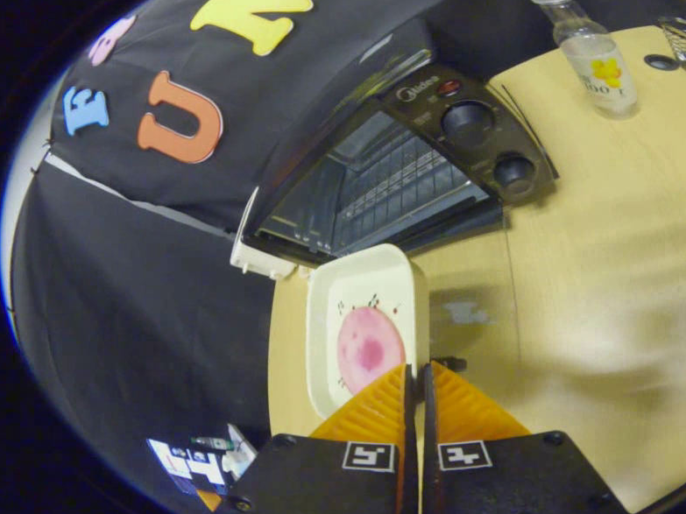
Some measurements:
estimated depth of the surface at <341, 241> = 43.8 centimetres
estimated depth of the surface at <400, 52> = 15.7 centimetres
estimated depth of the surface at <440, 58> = 12.0 centimetres
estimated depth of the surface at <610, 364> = 12.7 centimetres
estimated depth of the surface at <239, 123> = 58.8 centimetres
